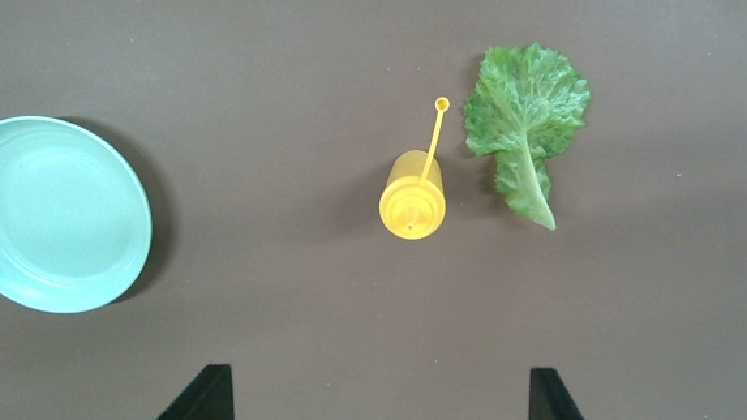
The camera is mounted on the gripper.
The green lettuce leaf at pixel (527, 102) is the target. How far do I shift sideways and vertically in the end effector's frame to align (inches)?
Right: 4 in, then up: 4 in
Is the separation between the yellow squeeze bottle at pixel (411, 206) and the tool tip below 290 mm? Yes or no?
Yes
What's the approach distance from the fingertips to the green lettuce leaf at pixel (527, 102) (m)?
0.32 m
